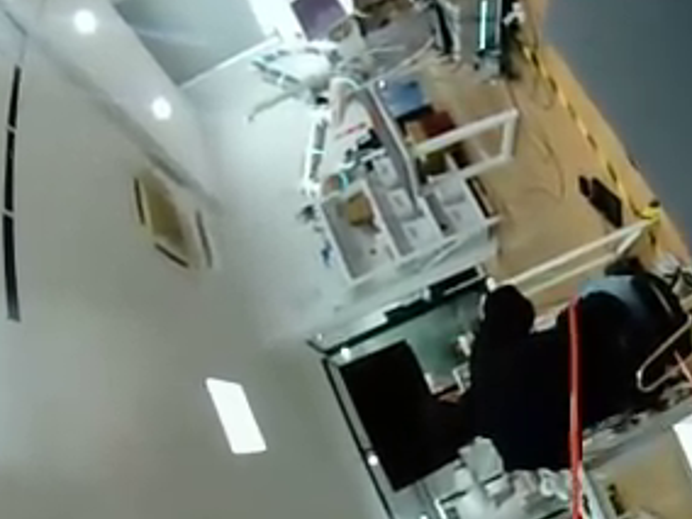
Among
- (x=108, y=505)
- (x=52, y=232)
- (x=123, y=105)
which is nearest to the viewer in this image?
(x=108, y=505)

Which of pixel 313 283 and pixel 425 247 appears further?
pixel 313 283

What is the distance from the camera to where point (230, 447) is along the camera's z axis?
342.9 cm

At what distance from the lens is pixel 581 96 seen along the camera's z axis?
6.687 feet

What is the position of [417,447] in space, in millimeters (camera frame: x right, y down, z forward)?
(299, 809, 2106)

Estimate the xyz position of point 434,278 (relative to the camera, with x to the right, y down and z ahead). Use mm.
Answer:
(901, 195, 5179)

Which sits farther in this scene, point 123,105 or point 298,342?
point 298,342

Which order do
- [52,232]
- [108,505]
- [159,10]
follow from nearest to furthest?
[108,505]
[52,232]
[159,10]

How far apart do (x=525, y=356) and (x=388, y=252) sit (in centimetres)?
336.0

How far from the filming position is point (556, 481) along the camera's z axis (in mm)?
1681

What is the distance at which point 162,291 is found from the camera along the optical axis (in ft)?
11.859

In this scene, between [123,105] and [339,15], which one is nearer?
[339,15]

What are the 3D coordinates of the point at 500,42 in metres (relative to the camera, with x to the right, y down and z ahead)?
(0.735, -1.167, 2.449)

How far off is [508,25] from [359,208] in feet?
8.984

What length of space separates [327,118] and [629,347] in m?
1.936

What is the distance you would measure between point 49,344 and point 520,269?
3.827 metres

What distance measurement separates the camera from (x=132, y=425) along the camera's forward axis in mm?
2502

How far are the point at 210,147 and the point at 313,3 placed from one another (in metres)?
3.773

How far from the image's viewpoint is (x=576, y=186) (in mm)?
2517

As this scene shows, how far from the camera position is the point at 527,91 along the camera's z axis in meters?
2.627

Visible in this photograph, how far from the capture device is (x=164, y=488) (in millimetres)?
2450

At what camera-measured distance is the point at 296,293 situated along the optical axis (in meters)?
5.189

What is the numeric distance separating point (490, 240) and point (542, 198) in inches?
72.49
